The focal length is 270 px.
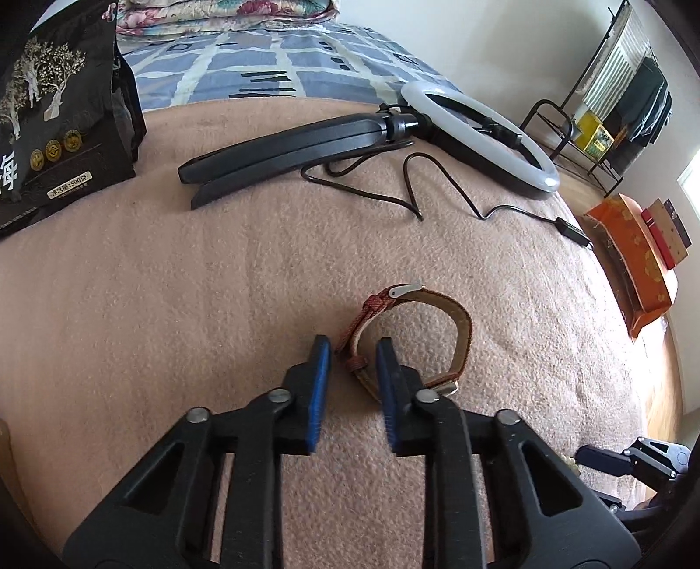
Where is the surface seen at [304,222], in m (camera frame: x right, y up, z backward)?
(-0.027, 0.032, -0.154)

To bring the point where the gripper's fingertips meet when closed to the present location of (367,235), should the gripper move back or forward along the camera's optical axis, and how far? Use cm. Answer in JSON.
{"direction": "forward", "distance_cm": 3.0}

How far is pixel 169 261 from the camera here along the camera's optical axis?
0.394 ft

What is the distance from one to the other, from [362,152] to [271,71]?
0.866 feet

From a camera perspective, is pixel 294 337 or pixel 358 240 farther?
pixel 358 240

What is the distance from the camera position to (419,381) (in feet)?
0.286

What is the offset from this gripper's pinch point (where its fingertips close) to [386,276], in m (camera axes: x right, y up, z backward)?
(0.020, 0.035, -0.018)

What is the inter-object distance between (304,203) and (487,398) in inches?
6.18

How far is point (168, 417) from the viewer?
3.34 inches

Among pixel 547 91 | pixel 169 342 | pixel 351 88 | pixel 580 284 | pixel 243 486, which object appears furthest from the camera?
pixel 547 91

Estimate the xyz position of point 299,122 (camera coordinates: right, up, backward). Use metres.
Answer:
(-0.044, 0.131, -0.201)

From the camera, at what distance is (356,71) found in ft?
1.186

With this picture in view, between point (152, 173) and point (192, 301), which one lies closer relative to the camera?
point (192, 301)

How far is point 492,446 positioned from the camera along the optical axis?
0.061 meters

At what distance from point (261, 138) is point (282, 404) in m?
0.160

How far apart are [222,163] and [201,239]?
50 mm

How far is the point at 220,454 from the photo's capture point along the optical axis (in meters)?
0.061

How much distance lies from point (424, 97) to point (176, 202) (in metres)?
0.272

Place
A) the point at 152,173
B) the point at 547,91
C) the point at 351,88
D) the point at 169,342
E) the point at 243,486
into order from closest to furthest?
the point at 243,486
the point at 169,342
the point at 152,173
the point at 351,88
the point at 547,91

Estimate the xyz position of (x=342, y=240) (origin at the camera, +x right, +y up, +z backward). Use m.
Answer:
(-0.005, 0.021, -0.154)

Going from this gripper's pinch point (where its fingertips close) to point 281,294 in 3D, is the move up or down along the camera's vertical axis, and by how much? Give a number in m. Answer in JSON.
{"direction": "up", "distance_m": 0.026}

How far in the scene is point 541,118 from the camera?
111.4cm

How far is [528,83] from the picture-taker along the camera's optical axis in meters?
1.145

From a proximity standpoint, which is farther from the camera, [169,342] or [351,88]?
[351,88]

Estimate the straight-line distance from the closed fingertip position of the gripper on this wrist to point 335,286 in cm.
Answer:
3.2

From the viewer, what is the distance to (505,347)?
144 mm

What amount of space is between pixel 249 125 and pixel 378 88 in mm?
246
